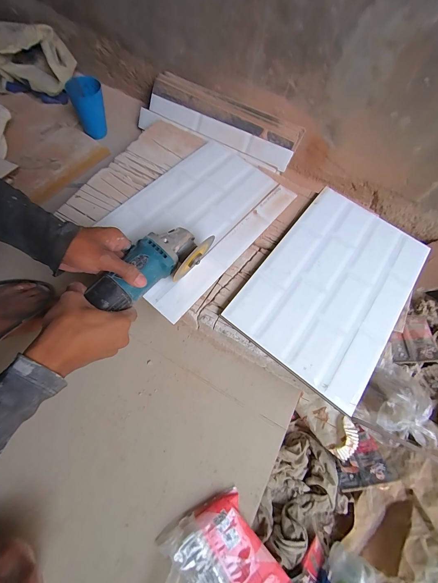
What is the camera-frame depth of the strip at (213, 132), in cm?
65.7
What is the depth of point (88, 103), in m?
0.63
